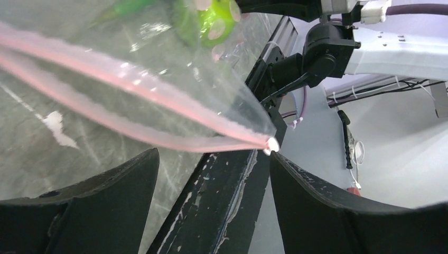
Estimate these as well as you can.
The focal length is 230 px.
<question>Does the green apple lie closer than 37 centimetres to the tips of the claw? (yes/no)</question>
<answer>yes</answer>
